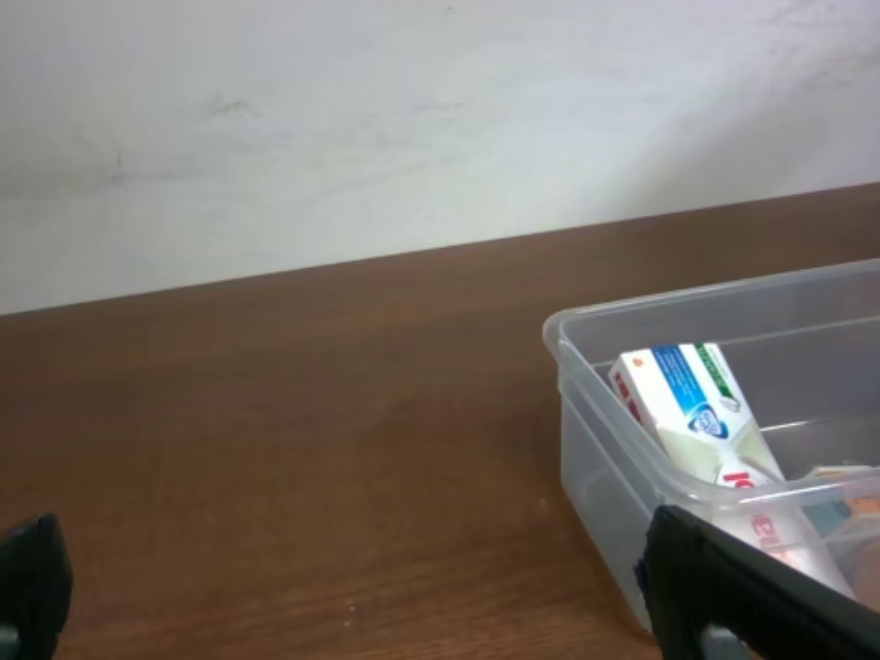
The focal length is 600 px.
<question>The container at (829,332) — left of the gripper or not? (yes/no)</question>
<answer>no</answer>
<question>How far forward of the tool tip is the container, along the tool axis?</question>
<answer>214 millimeters</answer>
